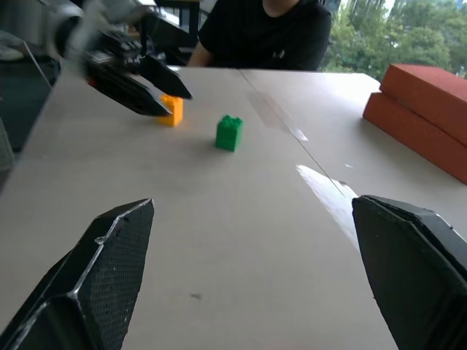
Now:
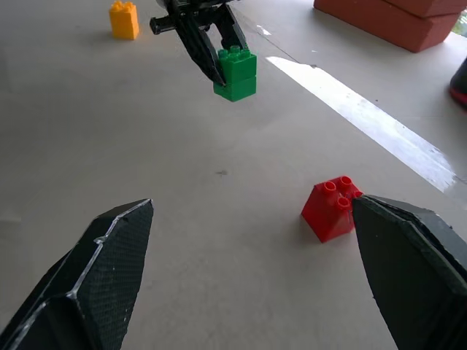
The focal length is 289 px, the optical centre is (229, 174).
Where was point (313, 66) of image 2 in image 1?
[342, 183]
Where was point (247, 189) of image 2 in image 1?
[212, 328]
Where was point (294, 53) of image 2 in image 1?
[326, 165]
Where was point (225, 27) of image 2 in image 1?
moved
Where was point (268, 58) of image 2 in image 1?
[296, 166]
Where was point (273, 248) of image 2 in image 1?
out of view
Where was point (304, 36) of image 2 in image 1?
[343, 148]
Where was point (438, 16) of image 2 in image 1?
out of view
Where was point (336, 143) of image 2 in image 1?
[338, 289]
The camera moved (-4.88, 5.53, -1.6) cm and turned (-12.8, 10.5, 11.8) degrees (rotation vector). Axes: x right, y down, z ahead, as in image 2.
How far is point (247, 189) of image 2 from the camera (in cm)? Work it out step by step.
In image 1: (212, 328)
Lens distortion: small
Corrected for the turn = (212, 328) rotated by (12.8, -10.5, -11.8) degrees = (185, 260)
Shift in y = 260 - 189 = 71 px
Pixels from centre = 260 - 174 = 86 px
Depth = (focal length × move down - pixels from centre × move ahead) / shift = (289 × 5.53 - 86 × (-1.6)) / 71 = (1598.17 - (-137.6)) / 71 = 1735.77 / 71 = 24.4 cm
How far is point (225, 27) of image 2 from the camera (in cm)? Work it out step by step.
In image 1: it moved, so can't triangulate
Estimated depth ≈ 29.0 cm
